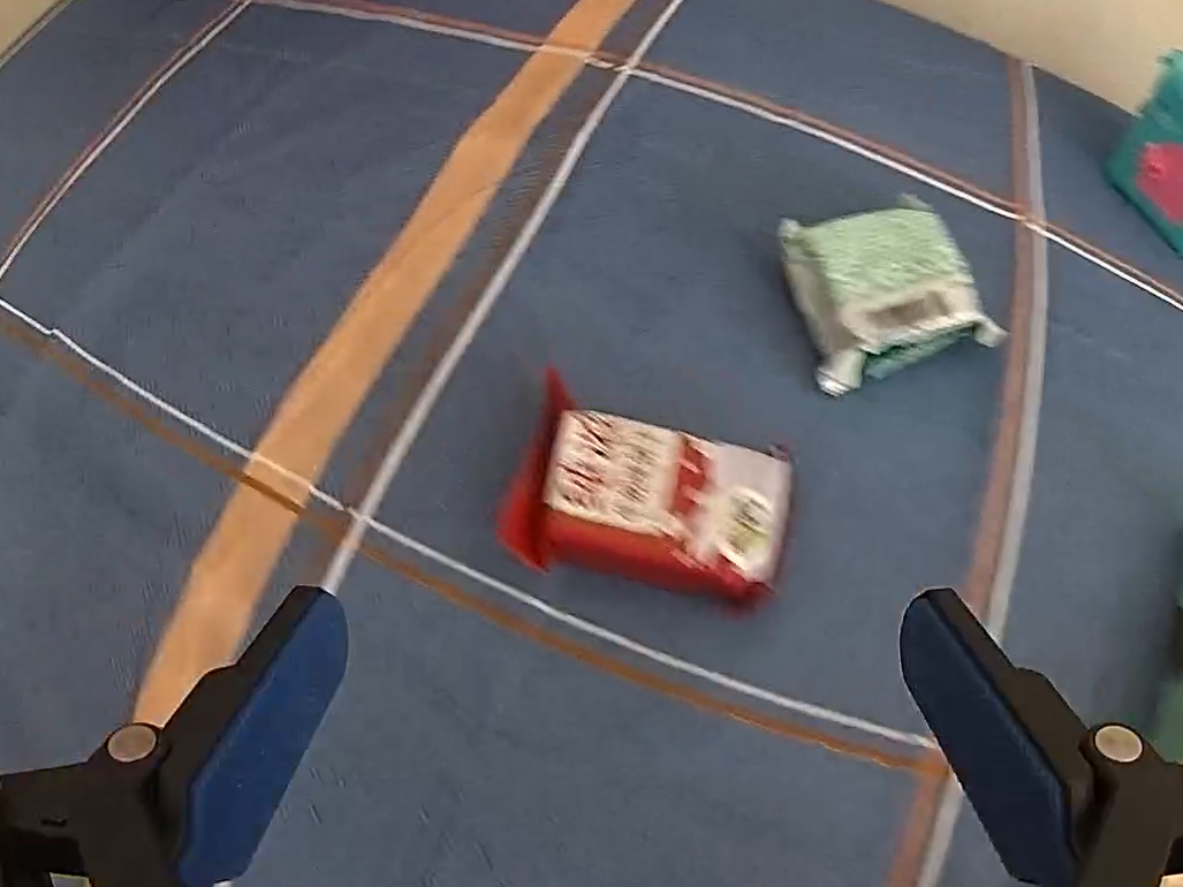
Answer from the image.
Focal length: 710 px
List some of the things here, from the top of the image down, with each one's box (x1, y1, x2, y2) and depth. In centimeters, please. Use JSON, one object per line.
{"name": "light green snack packet", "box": [779, 197, 1006, 396], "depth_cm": 22.5}
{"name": "red snack packet", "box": [499, 371, 791, 606], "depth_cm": 18.8}

